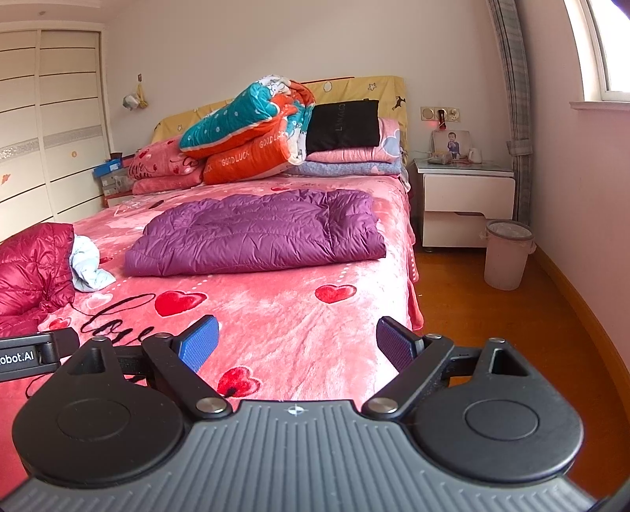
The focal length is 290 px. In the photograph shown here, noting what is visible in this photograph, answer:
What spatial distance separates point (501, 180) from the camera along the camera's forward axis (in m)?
1.222

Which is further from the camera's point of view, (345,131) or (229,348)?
(345,131)

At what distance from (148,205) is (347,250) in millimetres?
1241

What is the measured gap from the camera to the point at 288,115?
133.9 centimetres

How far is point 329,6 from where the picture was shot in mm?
1364

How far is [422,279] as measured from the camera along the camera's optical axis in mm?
1359

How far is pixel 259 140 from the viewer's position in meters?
1.328

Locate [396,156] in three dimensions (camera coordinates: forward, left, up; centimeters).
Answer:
(130.9, -44.1, 47.7)

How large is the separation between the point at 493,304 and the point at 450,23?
1616 millimetres

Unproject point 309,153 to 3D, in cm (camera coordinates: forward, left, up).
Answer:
(139.8, -2.9, 51.0)

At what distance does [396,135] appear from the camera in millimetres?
1352

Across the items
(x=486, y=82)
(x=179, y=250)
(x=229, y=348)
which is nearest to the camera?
(x=229, y=348)

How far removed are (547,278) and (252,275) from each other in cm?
153.4

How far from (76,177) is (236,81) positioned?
5.472ft

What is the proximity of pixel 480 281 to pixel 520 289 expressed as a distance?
0.220 meters

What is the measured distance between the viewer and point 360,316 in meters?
0.382

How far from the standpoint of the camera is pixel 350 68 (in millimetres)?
1530

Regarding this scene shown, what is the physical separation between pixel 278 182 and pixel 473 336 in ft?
3.537

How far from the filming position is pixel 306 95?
146.9 centimetres

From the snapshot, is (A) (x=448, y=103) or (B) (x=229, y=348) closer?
(B) (x=229, y=348)

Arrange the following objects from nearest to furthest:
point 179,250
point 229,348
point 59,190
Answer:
point 229,348 < point 179,250 < point 59,190

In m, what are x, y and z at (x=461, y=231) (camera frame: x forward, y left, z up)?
(1.417, -0.837, 0.137)

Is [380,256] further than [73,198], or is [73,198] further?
[73,198]
